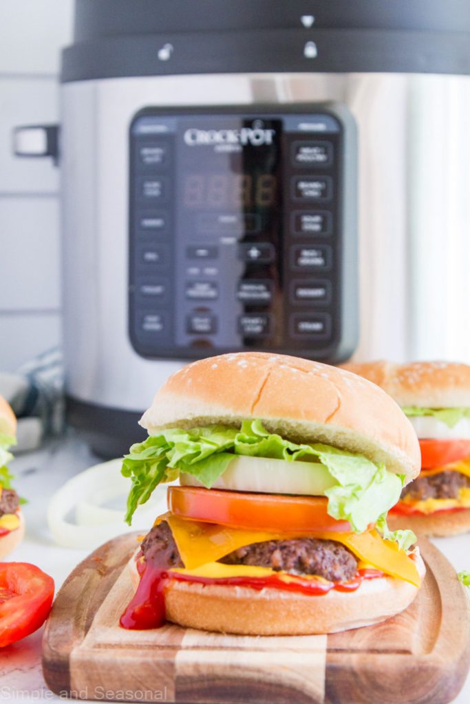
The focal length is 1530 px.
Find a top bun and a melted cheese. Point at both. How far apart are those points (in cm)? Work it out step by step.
Top bun: at (288, 405), depth ≈ 57.4 cm
Melted cheese: at (234, 538), depth ≈ 57.5 cm
Offset in the image plane ≈ 5.4 cm
Depth offset = 57.5 − 57.4 = 0.1 cm
Total distance = √(offset in the image plane² + depth offset²) = √(5.4² + 0.1²) = 5.4 cm
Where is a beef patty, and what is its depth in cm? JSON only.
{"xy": [268, 555], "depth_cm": 57.2}
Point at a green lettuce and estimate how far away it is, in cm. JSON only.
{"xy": [253, 439], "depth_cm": 57.3}
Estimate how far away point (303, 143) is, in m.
0.762
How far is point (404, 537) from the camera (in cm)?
60.0
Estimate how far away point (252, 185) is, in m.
0.768
